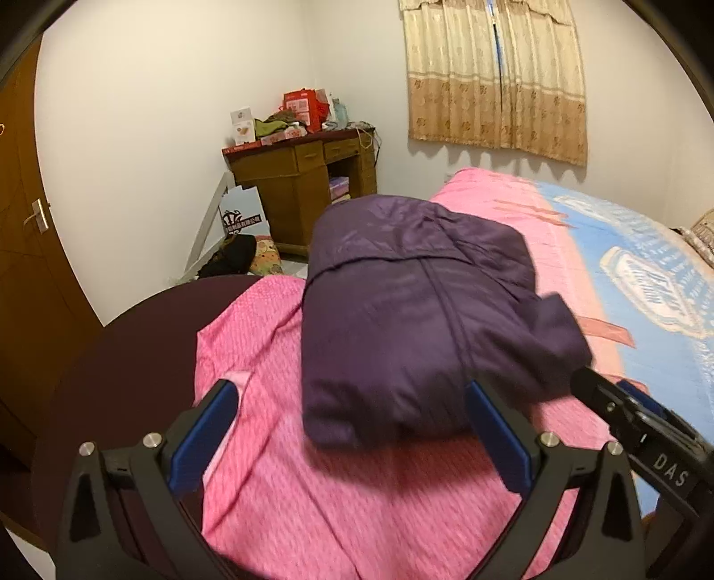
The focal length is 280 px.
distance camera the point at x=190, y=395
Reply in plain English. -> From the viewpoint of this photo, the point at x=190, y=395 is 0.226 m away.
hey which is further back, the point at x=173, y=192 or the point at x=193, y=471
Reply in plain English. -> Of the point at x=173, y=192 and the point at x=193, y=471, the one with the larger depth is the point at x=173, y=192.
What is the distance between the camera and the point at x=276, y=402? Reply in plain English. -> From where the picture was taken, the point at x=276, y=402 is about 0.217 m away.
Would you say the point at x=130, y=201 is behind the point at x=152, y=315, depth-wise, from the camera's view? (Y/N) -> Y
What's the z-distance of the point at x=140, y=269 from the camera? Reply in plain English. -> The camera sees the point at x=140, y=269 at a depth of 1.100 m.
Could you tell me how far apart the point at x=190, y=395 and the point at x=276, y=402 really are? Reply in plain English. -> distance from the point at x=190, y=395 to the point at x=276, y=402 is roughly 0.095 m
